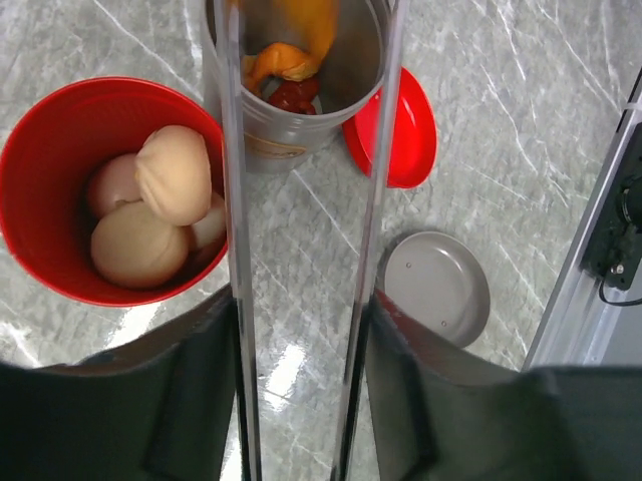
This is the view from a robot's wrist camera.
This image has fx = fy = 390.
**In this image, which is closer: point x=309, y=44 or the egg-filled red lunch box at x=30, y=200? If something is missing from the image, reply "null".**
Going with the egg-filled red lunch box at x=30, y=200.

**Can you tell how far the grey cup is from the camera? If something is missing from the image, reply "null".**
Estimated at 23.3cm.

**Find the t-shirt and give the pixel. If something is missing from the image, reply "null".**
null

